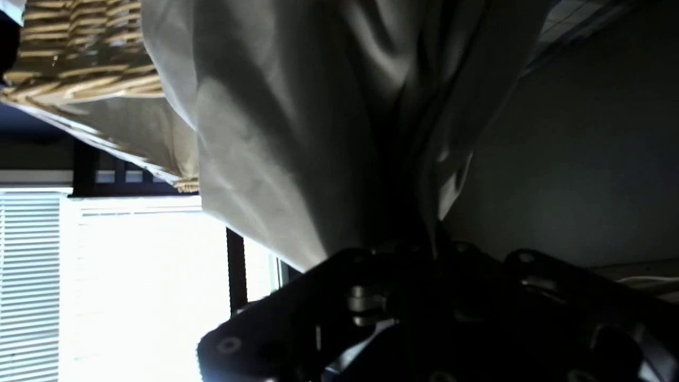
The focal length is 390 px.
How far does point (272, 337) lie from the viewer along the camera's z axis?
0.291 ft

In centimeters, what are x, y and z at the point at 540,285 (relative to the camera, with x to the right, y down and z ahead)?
(5.7, 2.7, 11.2)

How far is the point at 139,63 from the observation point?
0.991 feet

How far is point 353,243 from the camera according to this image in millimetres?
158

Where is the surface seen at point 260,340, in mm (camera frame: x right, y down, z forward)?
(-18, 33, 87)

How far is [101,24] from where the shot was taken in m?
0.317

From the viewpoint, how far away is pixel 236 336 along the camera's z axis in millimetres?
88

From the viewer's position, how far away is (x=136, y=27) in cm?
31.3

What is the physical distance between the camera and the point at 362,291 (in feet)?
0.387

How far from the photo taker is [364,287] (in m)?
0.118

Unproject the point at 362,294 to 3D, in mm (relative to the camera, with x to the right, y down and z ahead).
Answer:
(6, 31, 120)

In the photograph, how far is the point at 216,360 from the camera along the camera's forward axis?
0.082m
